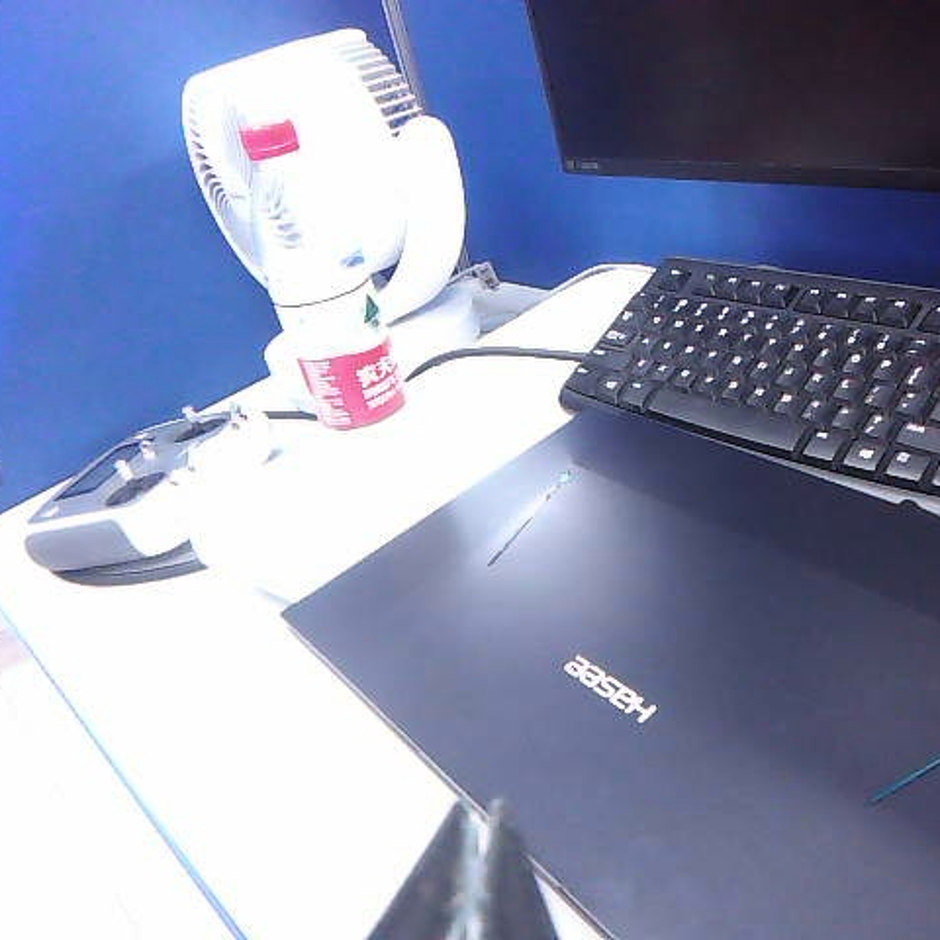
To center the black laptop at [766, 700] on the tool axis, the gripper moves 85mm to the right and 179mm down.
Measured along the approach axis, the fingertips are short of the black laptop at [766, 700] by 190mm.
